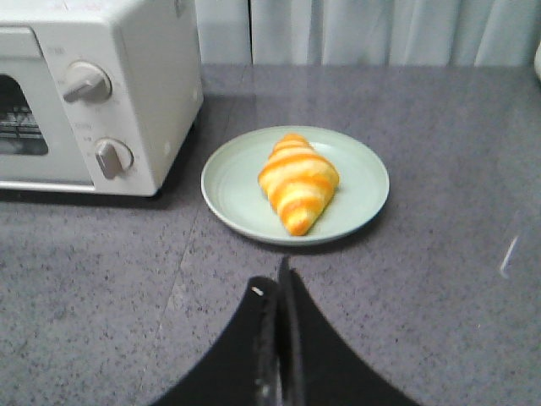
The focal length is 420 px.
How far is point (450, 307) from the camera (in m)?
0.345
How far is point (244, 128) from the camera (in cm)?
57.1
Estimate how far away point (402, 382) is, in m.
0.299
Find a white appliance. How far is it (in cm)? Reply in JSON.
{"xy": [102, 95], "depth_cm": 34.6}
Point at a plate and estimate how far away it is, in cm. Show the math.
Pixel: (233, 194)
Endpoints: (201, 186), (388, 186)
Span in the image = 388 - 201 = 187 px
Actual span ≈ 19.2 cm
Distance from the camera = focal length · actual span / span in the image = 420 · 19.2 / 187 = 43.1 cm
